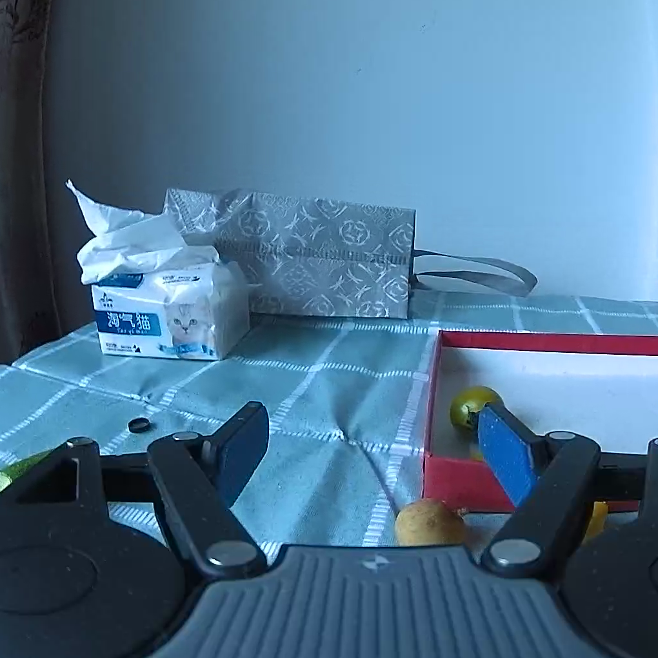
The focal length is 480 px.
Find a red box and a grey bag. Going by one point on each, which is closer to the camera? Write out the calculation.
Red box: at (607, 388), depth ≈ 34.9 cm
Grey bag: at (320, 257), depth ≈ 51.5 cm
Compare the depths: 34.9 < 51.5
Closer to the camera: red box
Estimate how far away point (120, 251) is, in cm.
39.9
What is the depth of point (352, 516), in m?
0.226
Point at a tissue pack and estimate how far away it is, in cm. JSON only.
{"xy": [191, 312], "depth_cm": 39.3}
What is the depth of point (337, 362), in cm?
41.0
